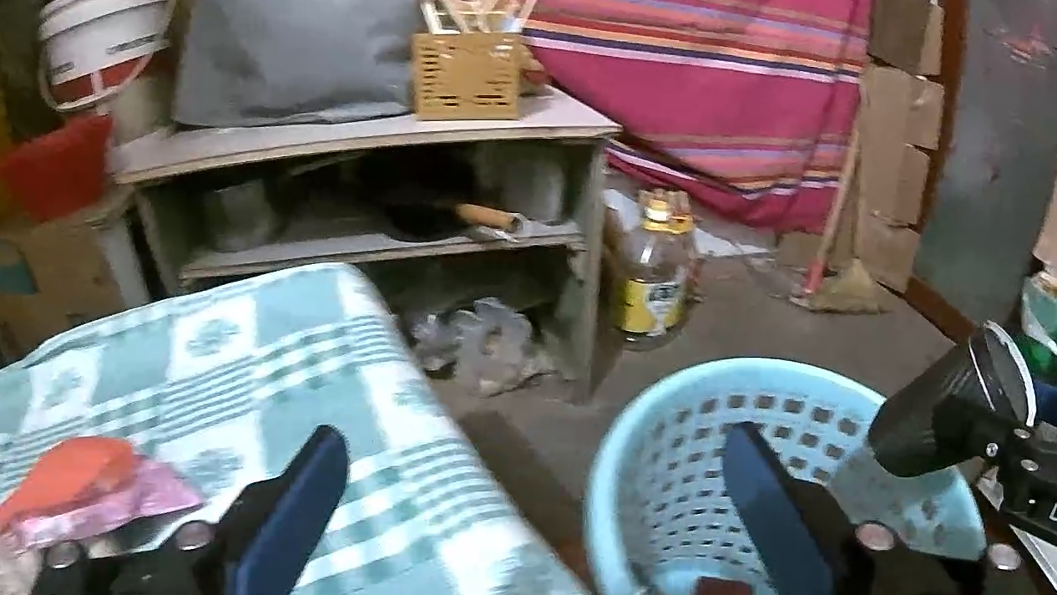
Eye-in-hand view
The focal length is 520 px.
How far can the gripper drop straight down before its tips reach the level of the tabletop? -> I'd estimate 13.0 cm.
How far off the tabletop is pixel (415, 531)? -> Its height is 0.0 cm.
